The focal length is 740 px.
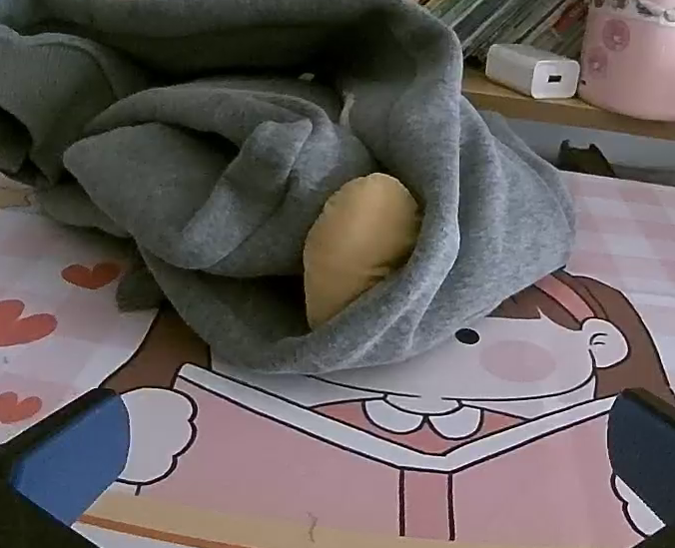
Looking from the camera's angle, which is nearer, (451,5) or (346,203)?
(346,203)

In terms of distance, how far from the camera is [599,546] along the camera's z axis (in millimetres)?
191

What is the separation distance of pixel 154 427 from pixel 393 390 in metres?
0.082

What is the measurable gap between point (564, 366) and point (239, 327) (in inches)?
4.78

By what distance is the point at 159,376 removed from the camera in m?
0.249

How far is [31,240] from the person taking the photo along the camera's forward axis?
1.078 feet

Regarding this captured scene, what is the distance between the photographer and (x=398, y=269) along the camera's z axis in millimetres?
233

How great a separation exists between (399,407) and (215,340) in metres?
0.066

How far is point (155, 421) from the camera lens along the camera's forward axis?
228 mm

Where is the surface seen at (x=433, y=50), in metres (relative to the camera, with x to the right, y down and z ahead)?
(0.036, -0.083, 0.266)

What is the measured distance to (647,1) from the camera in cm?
42.4

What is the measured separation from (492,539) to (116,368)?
13.7 centimetres

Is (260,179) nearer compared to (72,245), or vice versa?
(260,179)

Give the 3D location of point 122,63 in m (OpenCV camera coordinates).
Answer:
(-0.104, -0.100, 0.339)

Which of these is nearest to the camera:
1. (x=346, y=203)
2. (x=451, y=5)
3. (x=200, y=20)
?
(x=346, y=203)

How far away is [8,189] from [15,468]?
1.075 feet

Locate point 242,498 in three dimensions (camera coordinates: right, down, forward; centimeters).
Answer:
(-2.7, 6.3, 20.2)

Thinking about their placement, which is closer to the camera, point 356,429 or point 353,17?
point 356,429

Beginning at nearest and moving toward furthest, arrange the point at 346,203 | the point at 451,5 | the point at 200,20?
the point at 346,203, the point at 200,20, the point at 451,5

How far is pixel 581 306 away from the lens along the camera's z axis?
313 mm

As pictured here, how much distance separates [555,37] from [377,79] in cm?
28.8

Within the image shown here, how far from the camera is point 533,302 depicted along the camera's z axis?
314 millimetres

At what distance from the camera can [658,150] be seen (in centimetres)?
49.9
